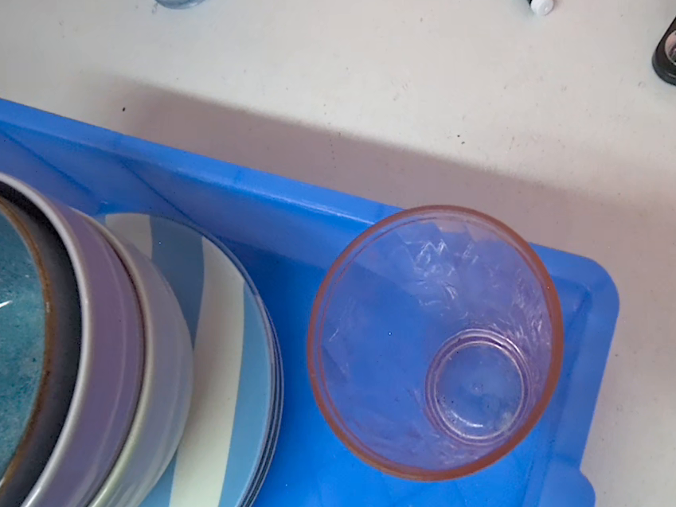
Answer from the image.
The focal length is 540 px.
What depth does the camera see the spot at pixel (x=32, y=505) at? (Unit: centimeters) A rough figure will do. Leave out the unit.
Answer: 19
whether the spot at pixel (x=121, y=38) is farther from the viewer than the spot at pixel (x=189, y=269)
Answer: Yes
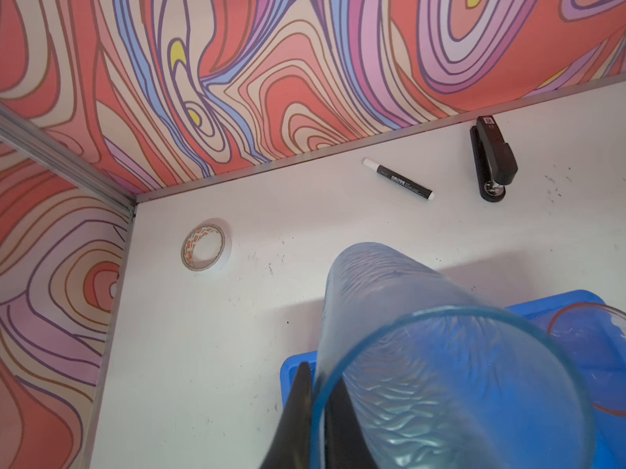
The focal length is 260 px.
What depth does the camera see the spot at pixel (x=89, y=77) at? (Unit: centimeters) A rough figure will do. Leave out the unit.
Answer: 41
